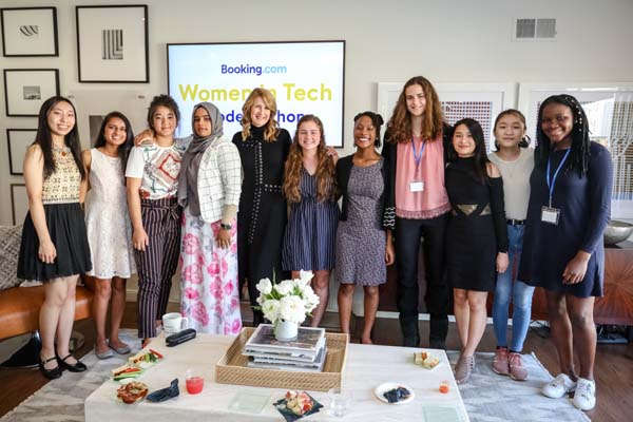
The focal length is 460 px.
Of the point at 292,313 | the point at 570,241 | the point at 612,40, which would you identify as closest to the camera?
the point at 292,313

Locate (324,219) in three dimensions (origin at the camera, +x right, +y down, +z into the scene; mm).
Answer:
(46, 53, 2715)

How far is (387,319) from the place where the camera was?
3611 millimetres

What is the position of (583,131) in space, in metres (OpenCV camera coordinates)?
(1.26, -0.37, 2.17)

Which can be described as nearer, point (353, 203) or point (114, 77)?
point (353, 203)

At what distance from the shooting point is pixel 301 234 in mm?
2707

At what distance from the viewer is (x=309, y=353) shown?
174cm

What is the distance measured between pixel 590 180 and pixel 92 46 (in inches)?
144

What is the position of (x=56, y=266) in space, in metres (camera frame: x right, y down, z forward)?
(-1.37, 0.29, 2.43)

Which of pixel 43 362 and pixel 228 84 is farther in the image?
pixel 228 84

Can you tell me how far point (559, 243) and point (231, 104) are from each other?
255 cm

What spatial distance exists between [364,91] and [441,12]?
799 mm

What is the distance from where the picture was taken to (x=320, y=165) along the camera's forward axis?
267cm

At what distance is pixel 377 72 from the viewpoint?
3.54 m

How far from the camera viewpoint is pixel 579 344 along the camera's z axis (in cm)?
233

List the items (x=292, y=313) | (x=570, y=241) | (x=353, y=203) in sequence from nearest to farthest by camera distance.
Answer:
1. (x=292, y=313)
2. (x=570, y=241)
3. (x=353, y=203)

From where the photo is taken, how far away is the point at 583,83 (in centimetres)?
340

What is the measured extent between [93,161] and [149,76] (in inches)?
53.7

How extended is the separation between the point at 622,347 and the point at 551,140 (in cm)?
167

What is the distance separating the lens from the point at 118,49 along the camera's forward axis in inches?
146

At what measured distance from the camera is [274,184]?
8.87 feet

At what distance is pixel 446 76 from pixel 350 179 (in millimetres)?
1424

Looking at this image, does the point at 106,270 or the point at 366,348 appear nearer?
the point at 366,348
